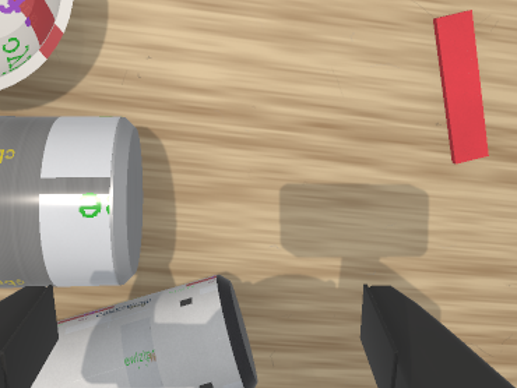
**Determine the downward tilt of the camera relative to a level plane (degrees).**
72°

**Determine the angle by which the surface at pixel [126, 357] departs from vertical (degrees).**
53°

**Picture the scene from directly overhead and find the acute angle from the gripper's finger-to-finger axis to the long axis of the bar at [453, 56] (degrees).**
77°

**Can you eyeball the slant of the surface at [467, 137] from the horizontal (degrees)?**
0°

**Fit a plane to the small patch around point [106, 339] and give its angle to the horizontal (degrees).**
57°

